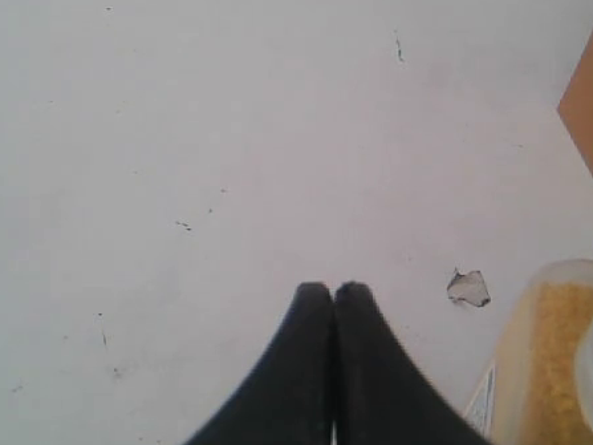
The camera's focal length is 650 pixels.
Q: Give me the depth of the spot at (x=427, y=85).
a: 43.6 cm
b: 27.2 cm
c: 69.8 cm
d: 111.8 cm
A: a
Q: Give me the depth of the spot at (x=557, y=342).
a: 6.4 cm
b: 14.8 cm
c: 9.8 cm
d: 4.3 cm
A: b
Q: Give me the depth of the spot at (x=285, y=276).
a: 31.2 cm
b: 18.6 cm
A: a
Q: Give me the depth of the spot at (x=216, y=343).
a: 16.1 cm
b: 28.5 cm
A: b
